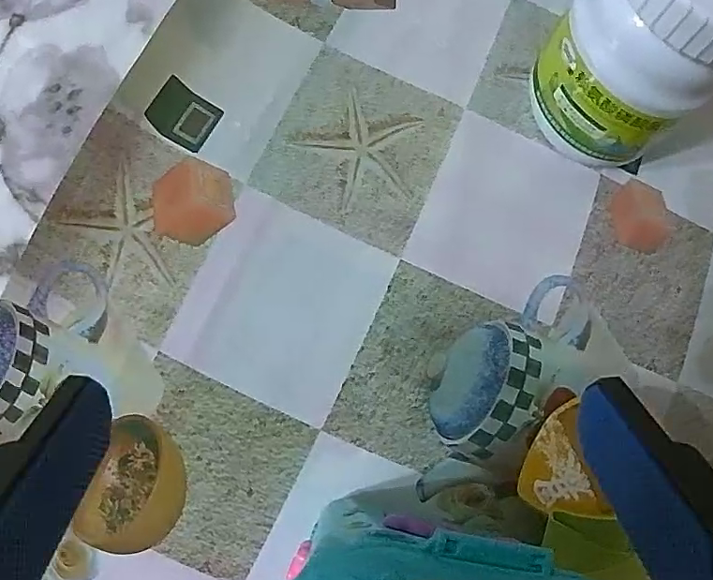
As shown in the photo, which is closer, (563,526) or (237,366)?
(563,526)

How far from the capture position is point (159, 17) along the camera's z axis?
21.6 cm

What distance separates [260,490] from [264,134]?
0.13m

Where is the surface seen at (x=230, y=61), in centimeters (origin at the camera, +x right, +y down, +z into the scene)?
(-4.7, -8.5, 20.1)

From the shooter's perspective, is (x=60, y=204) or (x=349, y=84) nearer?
(x=60, y=204)

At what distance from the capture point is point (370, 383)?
0.20m

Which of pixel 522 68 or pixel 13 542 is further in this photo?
pixel 522 68

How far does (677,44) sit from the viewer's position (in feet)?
0.42

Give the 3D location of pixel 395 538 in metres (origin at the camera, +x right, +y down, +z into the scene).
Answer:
(0.009, 0.057, 0.122)

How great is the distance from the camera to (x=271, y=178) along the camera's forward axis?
0.20 meters

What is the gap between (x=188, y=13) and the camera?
188mm

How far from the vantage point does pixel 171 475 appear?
184 millimetres

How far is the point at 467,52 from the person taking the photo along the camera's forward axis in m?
0.22

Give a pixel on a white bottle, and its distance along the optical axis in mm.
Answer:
[652, 37], 134 mm

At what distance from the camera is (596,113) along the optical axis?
6.81 inches

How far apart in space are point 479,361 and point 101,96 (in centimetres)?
18.1

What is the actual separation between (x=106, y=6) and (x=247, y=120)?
0.10 meters

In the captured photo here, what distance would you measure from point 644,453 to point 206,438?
14.4 centimetres
